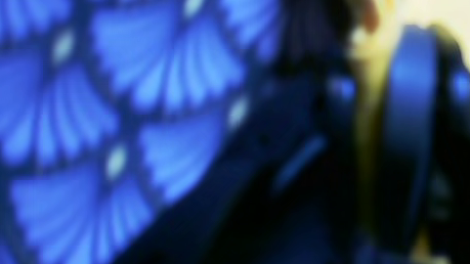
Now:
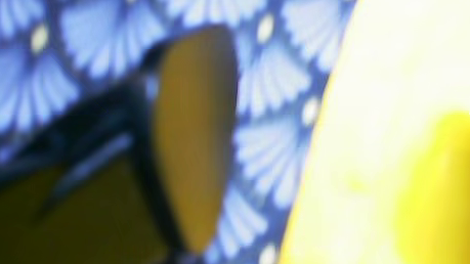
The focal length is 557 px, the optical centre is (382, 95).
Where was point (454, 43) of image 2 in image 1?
out of view
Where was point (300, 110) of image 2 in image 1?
out of view
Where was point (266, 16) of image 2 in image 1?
out of view
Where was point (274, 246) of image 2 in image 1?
out of view
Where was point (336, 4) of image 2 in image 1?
out of view
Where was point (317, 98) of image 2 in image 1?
out of view
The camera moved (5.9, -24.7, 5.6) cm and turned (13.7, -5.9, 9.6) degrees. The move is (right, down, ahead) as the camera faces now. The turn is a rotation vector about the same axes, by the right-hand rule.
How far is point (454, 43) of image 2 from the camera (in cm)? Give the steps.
Same point in image 1: out of view, so can't triangulate
Depth by eye ≈ 15.6 cm
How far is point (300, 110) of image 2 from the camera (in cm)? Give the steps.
Same point in image 1: out of view, so can't triangulate
Depth by eye ≈ 14.9 cm
